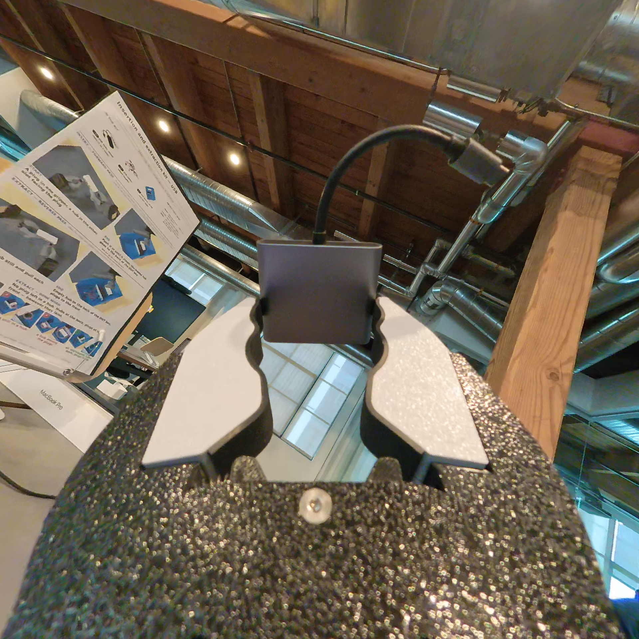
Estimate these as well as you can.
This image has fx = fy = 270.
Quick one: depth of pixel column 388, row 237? About 330.5 centimetres
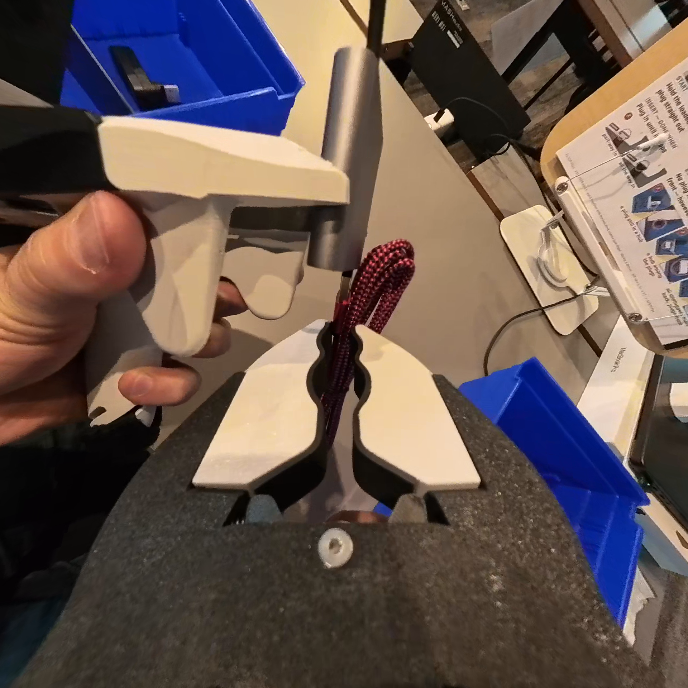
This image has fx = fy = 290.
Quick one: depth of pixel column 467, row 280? About 43.4 centimetres
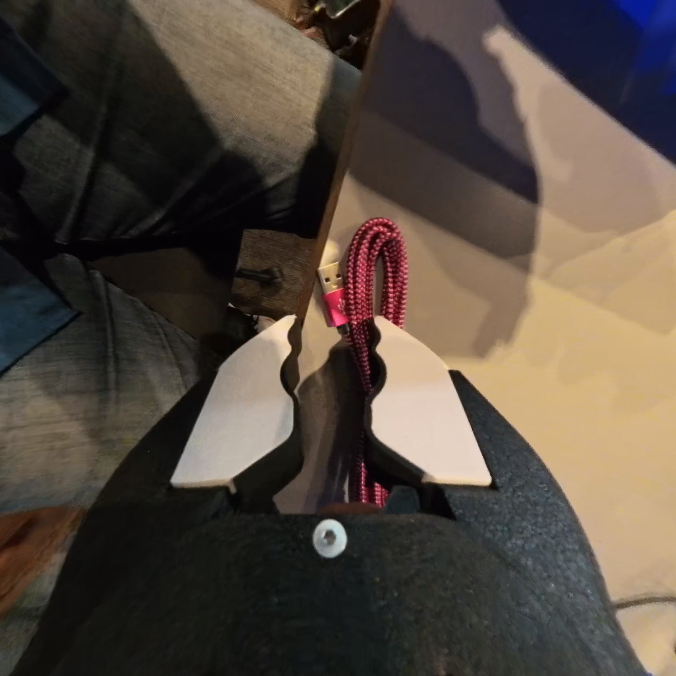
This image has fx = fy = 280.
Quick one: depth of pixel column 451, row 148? About 13.9 centimetres
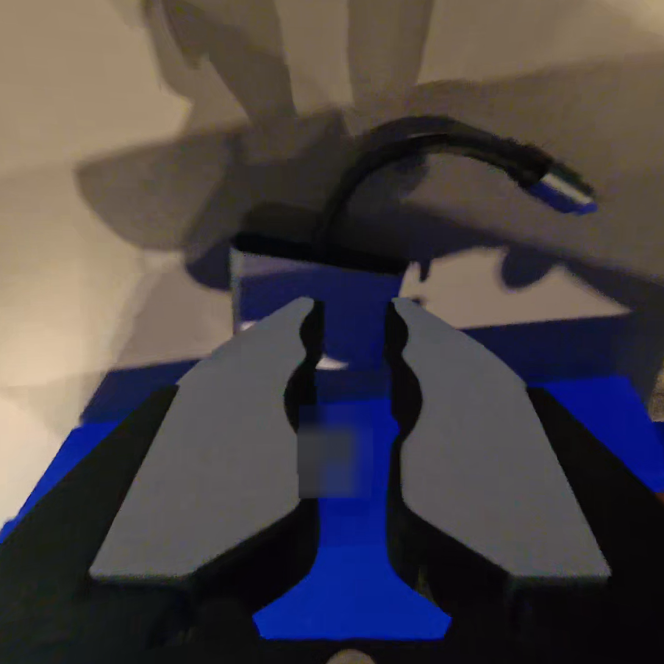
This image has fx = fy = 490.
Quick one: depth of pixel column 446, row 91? About 12.7 centimetres
